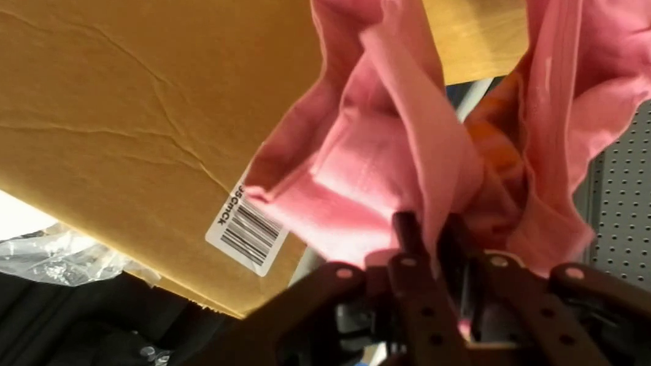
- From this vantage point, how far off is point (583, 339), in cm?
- 8.6 centimetres.
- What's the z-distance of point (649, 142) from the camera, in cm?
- 90.4 centimetres.
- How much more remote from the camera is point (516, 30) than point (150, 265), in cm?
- 13.8 centimetres.
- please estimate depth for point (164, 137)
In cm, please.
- 25.7 centimetres.
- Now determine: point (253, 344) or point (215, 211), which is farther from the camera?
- Point (215, 211).
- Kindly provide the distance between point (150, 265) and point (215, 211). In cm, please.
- 4.7 centimetres.
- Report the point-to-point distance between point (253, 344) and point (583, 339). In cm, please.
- 6.6 centimetres.
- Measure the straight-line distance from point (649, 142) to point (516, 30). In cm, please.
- 72.4 centimetres.
